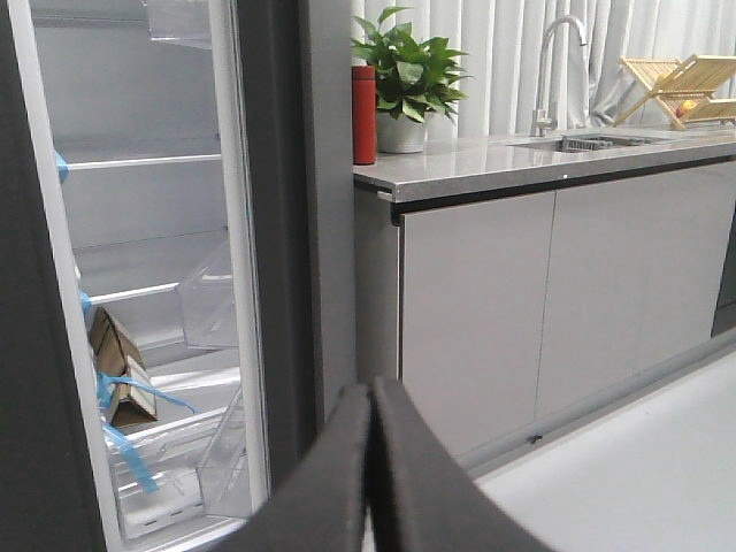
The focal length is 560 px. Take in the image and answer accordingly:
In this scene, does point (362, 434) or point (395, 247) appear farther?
point (395, 247)

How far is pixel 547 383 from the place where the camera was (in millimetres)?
1622

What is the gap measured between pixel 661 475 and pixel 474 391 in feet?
1.76

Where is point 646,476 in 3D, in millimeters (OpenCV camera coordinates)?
(707, 548, 1464)

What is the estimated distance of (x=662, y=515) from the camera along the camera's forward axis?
1.34 meters

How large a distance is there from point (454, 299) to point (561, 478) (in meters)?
0.56

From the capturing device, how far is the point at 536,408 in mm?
1627

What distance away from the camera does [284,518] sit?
68mm

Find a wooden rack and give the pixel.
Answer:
[684, 86]

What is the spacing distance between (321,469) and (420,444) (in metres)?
0.02

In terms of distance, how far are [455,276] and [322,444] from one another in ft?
4.15

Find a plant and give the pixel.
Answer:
[405,81]

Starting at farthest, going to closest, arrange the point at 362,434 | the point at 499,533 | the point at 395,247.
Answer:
the point at 395,247
the point at 362,434
the point at 499,533

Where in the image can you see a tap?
(542,86)

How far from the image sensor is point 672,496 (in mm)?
1396

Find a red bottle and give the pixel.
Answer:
[365, 115]

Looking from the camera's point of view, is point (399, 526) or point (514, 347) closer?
point (399, 526)

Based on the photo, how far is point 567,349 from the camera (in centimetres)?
164.9

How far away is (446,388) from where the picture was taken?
53.61 inches

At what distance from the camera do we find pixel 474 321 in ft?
4.56

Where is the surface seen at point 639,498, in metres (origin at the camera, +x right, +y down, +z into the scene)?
(0.655, 0.574, 1.392)
